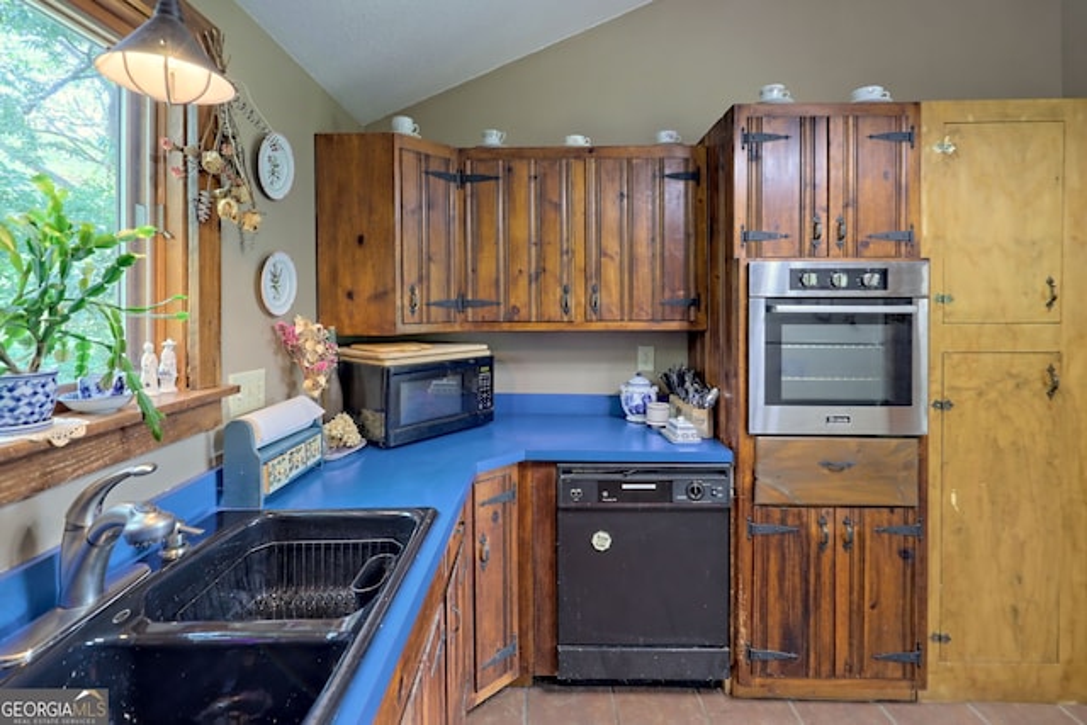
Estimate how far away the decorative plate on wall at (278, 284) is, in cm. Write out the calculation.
Endpoints: (278, 251), (278, 317)
True size ~ 21.2 cm
Size in pixels = 317 - 251 = 66 px
Focal length ~ 580 px
Distance = focal length * true size / size in pixels = 580 * 21.2 / 66 = 186.3 cm
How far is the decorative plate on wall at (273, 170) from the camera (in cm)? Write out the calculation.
Endpoints: (274, 131), (277, 201)
True size ~ 21.8 cm
Size in pixels = sqrt((277 - 274)**2 + (201 - 131)**2) = 70 px
Distance = focal length * true size / size in pixels = 580 * 21.8 / 70 = 180.6 cm
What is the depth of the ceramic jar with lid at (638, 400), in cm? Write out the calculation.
Endpoints: (638, 372), (638, 423)
True size ~ 22.8 cm
Size in pixels = 423 - 372 = 51 px
Distance = focal length * true size / size in pixels = 580 * 22.8 / 51 = 259.3 cm
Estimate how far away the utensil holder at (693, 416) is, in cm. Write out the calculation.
Endpoints: (669, 395), (712, 437)
True size ~ 23.3 cm
Size in pixels = sqrt((712 - 669)**2 + (437 - 395)**2) = 60 px
Distance = focal length * true size / size in pixels = 580 * 23.3 / 60 = 225.2 cm
